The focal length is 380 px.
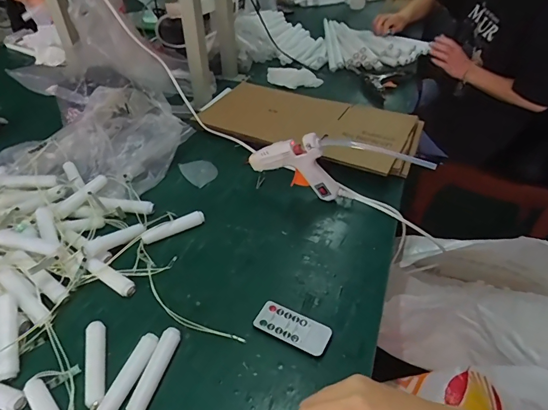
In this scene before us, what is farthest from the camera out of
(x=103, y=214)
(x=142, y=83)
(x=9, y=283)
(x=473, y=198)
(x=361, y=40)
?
(x=473, y=198)

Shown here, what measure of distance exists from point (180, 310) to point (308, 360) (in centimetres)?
16.1

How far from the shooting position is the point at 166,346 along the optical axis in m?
0.406

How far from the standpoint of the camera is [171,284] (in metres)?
0.479

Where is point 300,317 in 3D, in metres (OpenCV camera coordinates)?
(0.030, 0.129, 0.440)

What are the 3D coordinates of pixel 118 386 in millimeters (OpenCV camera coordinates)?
(-154, 180, 380)

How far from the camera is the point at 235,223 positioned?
570 millimetres

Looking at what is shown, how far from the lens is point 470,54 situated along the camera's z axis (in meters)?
1.286

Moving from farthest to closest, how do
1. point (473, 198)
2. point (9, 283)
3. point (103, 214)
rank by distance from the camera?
point (473, 198) → point (103, 214) → point (9, 283)

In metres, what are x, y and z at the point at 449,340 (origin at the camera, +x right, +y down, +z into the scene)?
(0.322, 0.248, 0.705)

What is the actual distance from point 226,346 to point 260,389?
0.061 metres

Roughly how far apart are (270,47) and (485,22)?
2.576 ft

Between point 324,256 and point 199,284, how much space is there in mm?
170

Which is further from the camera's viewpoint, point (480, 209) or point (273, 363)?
point (480, 209)

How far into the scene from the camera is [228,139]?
690 millimetres

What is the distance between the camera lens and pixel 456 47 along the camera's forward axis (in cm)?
116.9

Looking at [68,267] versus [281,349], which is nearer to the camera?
[281,349]

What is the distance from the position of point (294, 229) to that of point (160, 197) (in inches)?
9.01

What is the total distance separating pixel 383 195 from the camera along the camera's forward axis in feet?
2.208

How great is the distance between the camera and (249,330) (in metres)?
0.432

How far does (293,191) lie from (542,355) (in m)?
0.645

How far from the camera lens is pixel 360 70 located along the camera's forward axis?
1.034 m

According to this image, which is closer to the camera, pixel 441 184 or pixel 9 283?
pixel 9 283
